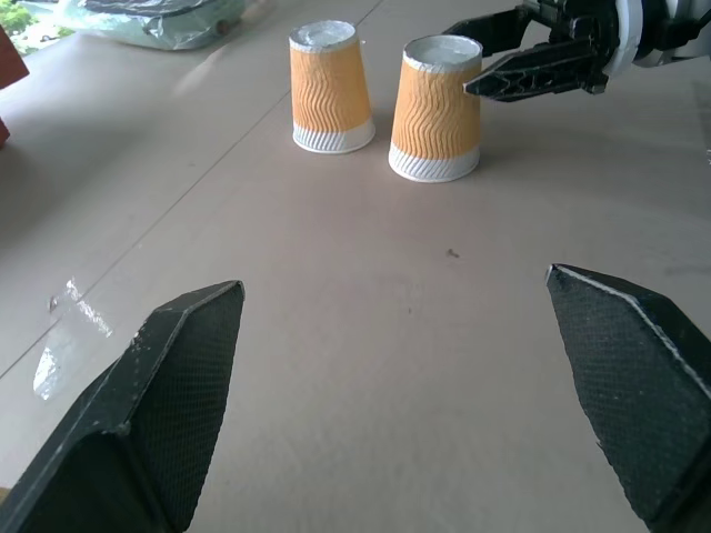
**what is the distance from camera to the surface at (538, 91) minus the distance to the surface at (662, 471)
Use cm. Roughly is fine. Don't use digits.**
Twenty-two centimetres

**Tell me the distance from the viewpoint to the surface at (189, 473). Use cm. Roughly is fine. Don't use digits.**
Seven centimetres

**What's the distance from my viewpoint to the surface at (248, 247)? Use cm. Roughly is fine. Don't use digits.**
Twenty-nine centimetres

